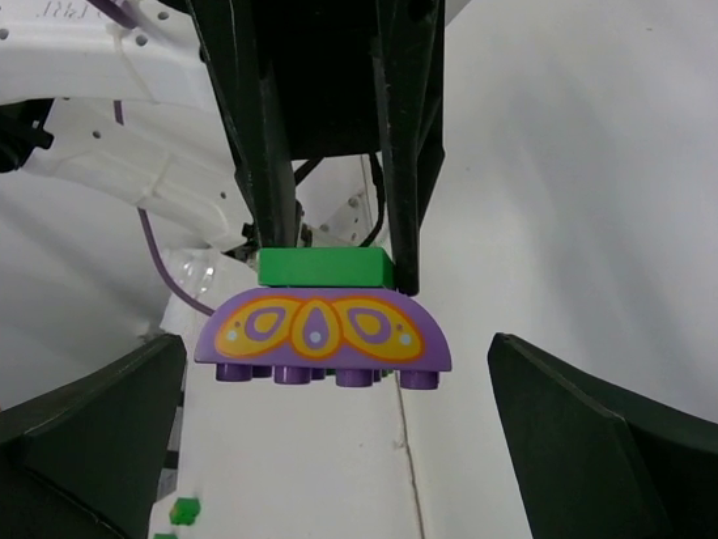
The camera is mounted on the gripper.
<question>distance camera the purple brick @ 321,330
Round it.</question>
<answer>It's 0.12 m away.</answer>
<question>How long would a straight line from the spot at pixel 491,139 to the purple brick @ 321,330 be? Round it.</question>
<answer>Somewhere around 0.45 m.</answer>
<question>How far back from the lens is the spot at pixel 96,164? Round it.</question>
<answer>Close to 0.42 m.</answer>
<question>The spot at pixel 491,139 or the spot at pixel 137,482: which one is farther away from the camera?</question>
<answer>It's the spot at pixel 491,139.</answer>
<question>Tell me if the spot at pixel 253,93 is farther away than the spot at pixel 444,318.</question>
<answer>No.</answer>
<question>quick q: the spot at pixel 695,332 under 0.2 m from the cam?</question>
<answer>No.</answer>
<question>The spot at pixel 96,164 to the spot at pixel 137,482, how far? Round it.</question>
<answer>About 0.37 m.</answer>
